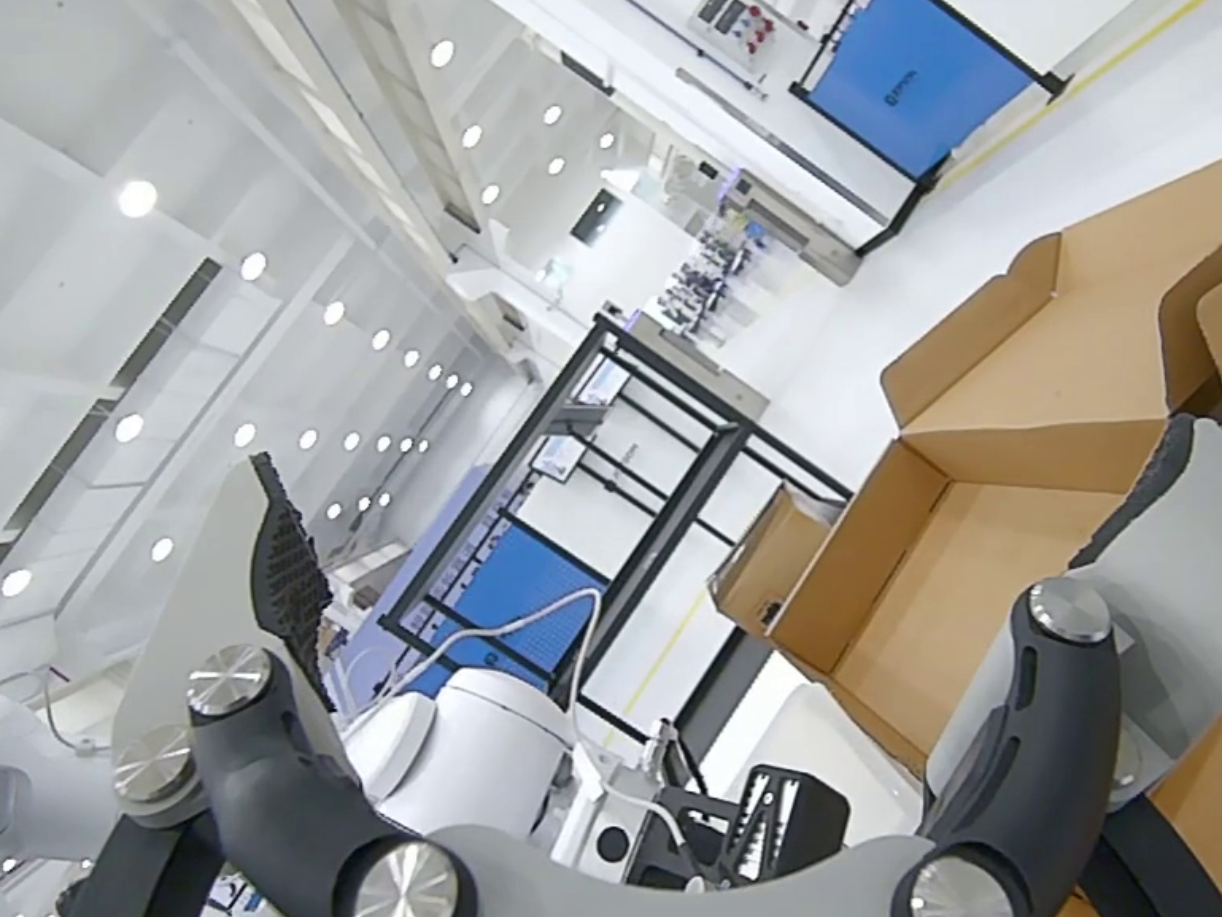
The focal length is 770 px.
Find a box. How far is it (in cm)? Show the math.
Pixel: (792, 530)
Endpoints: (731, 617), (807, 498)
Size in the image = √((807 − 731)² + (617 − 498)²) = 141 px
True size ≈ 29.1 cm
Depth = focal length × true size ÷ size in the image = 770 × 29.1 ÷ 141 = 158.9 cm
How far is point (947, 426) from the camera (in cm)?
60.2
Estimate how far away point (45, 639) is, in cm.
430.7
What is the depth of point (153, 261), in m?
3.721
